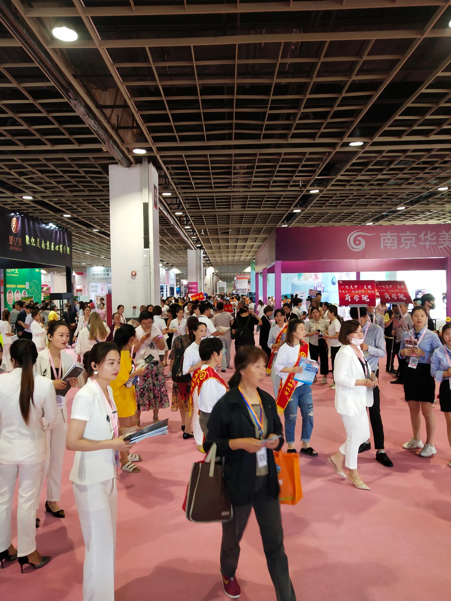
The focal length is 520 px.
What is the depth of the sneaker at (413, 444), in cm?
634.4
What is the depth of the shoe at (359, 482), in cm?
511.4
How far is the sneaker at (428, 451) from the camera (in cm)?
609.3
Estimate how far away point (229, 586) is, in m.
3.31
